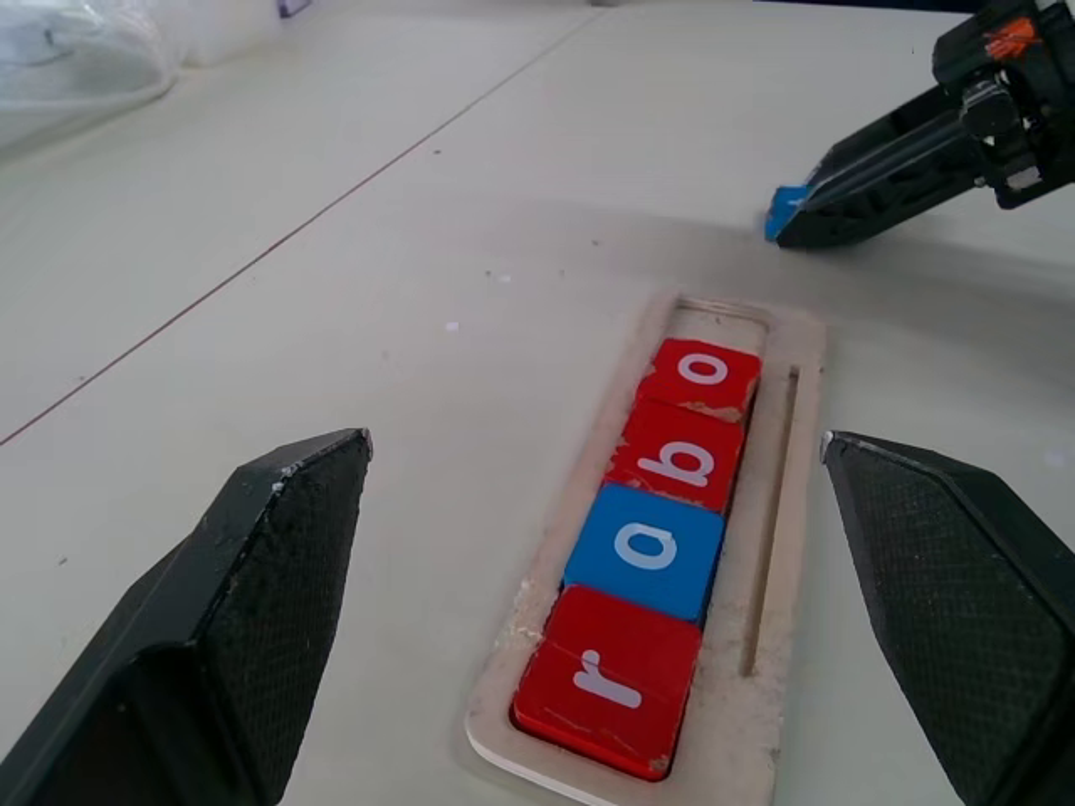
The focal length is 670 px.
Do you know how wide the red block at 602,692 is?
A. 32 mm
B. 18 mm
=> A
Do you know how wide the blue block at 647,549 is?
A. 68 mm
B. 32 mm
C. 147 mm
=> B
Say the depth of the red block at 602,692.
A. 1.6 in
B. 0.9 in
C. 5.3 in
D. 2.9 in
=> C
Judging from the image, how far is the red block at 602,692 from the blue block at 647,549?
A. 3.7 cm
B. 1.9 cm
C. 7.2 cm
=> A
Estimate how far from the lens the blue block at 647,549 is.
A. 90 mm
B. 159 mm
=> B
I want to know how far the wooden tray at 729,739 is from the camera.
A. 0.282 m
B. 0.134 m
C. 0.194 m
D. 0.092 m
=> B
